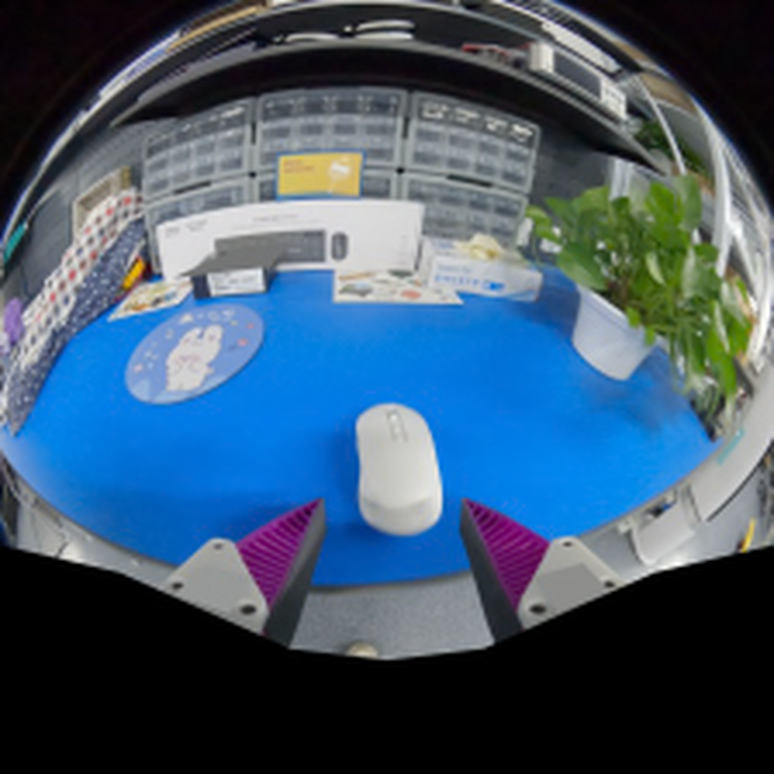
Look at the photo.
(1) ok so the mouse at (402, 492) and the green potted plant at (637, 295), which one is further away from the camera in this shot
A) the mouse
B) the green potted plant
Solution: B)
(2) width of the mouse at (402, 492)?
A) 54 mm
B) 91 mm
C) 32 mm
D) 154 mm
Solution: A)
